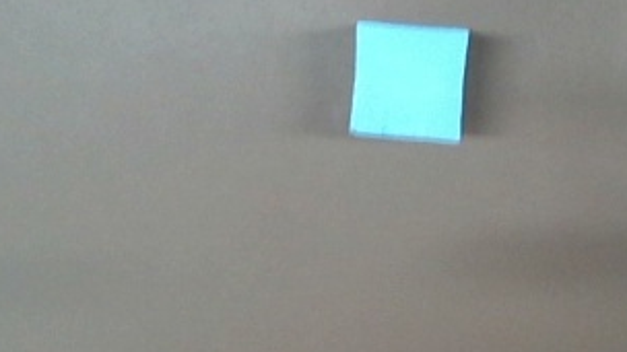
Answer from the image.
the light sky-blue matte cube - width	5.7 cm.
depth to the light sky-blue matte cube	42.4 cm.
